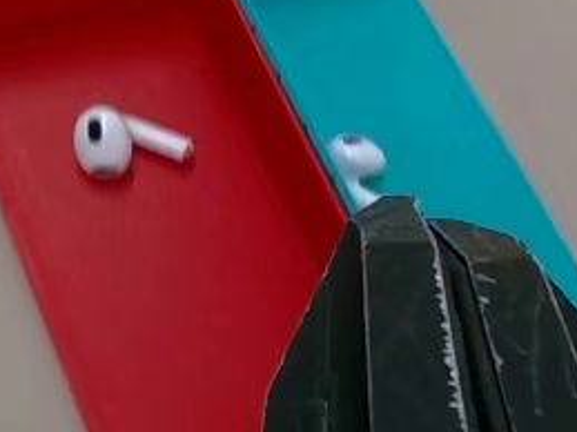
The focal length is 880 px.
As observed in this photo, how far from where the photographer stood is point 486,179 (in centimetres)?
25.8

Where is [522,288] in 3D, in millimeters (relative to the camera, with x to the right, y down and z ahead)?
(19, 6, 72)

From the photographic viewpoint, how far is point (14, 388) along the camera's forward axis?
8.47 inches

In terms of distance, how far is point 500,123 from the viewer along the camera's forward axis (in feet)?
0.900

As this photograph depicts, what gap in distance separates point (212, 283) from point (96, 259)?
30 mm

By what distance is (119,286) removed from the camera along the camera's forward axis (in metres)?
0.228

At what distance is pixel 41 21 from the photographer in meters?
0.249

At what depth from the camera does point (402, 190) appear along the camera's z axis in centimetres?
25.1

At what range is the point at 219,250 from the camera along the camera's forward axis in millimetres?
236

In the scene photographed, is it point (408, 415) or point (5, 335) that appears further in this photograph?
point (5, 335)

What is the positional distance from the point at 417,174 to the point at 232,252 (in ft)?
0.195

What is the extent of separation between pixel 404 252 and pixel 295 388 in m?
0.016

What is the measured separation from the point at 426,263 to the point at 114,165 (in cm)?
17.4

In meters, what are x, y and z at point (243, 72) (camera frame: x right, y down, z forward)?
(-0.012, -0.041, 0.248)

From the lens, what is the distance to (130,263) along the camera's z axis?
23.1 cm

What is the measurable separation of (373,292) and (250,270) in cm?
16.5

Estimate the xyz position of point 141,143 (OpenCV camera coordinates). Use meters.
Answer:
(-0.039, -0.020, 0.242)

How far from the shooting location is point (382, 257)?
2.92 inches
